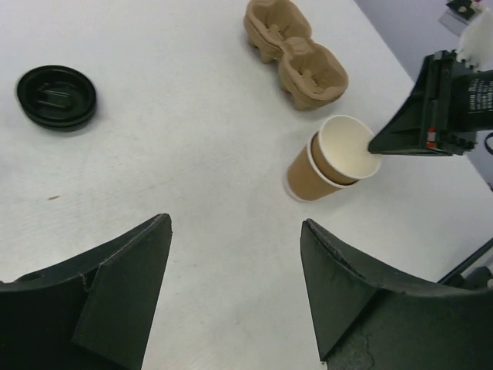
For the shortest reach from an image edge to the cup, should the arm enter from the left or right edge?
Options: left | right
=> right
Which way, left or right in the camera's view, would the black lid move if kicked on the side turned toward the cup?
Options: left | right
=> left
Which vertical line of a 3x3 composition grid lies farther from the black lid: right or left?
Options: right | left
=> right
